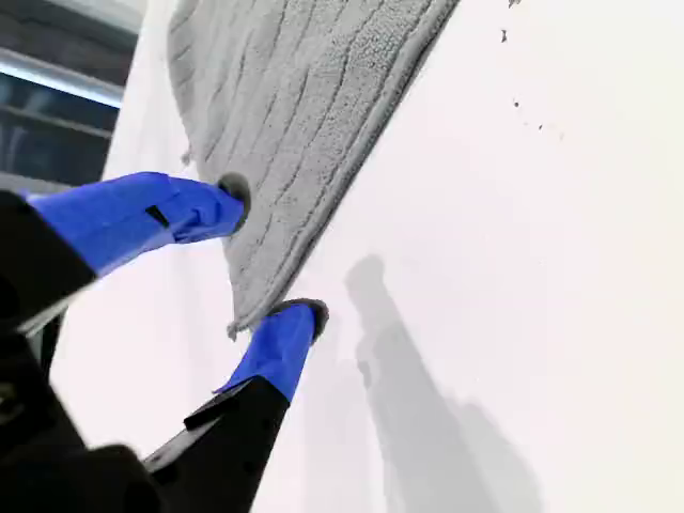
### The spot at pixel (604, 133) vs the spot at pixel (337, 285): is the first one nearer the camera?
Yes

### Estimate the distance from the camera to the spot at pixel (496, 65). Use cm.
13.0 centimetres

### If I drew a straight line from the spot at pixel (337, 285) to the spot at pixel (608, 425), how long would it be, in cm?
9.1 centimetres

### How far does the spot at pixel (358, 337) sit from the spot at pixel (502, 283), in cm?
5.3 centimetres

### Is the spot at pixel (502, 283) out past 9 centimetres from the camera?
Yes

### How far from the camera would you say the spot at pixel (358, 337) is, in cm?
15.6 centimetres

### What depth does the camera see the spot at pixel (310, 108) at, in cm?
19.4 centimetres

